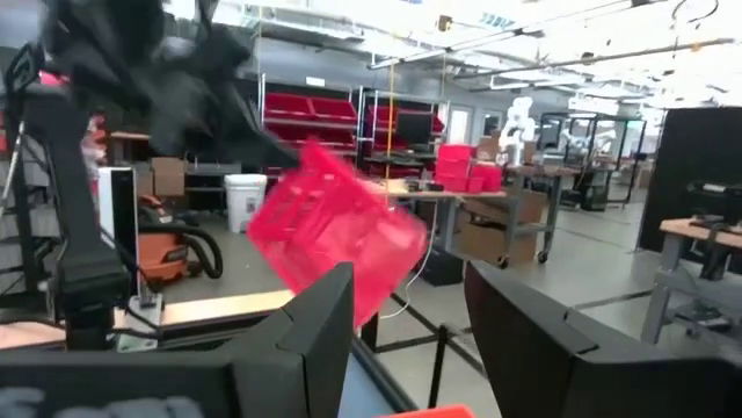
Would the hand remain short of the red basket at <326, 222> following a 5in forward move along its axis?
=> yes
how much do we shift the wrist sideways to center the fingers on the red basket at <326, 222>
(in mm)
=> 55mm to the left
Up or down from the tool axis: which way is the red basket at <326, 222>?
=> down
